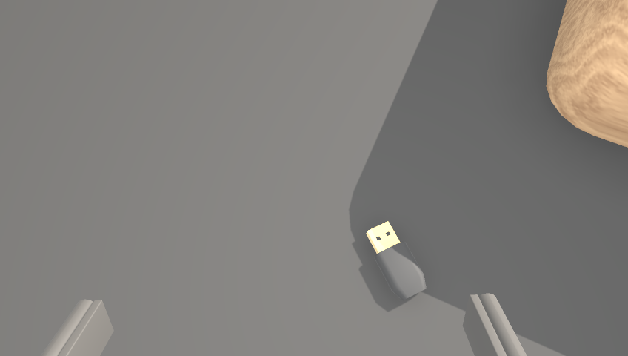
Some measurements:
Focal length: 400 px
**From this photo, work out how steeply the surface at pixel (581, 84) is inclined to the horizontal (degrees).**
approximately 90°

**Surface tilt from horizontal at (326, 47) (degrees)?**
approximately 0°

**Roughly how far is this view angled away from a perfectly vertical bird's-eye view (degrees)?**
approximately 23°

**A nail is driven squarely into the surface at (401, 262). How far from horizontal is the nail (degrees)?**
approximately 90°

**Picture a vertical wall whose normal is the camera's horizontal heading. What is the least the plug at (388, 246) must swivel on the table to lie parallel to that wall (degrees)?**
approximately 65°

